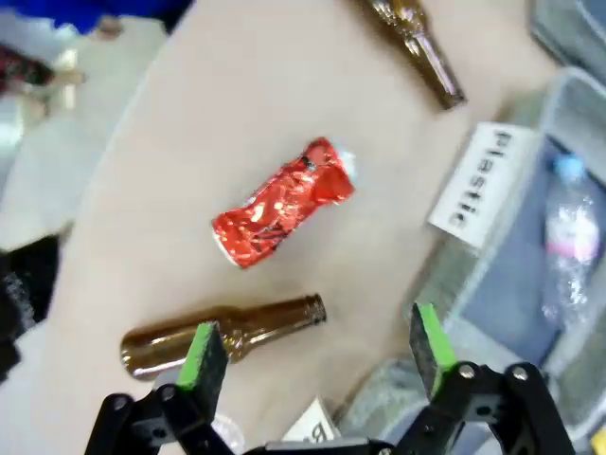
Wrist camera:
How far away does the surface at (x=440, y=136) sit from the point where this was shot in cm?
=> 30.0 centimeters
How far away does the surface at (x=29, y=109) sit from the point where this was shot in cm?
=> 110.6 centimeters
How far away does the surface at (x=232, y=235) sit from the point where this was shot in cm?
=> 26.3 centimeters
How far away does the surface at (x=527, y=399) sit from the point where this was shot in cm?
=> 7.4 centimeters
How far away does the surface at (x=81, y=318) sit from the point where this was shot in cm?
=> 32.3 centimeters
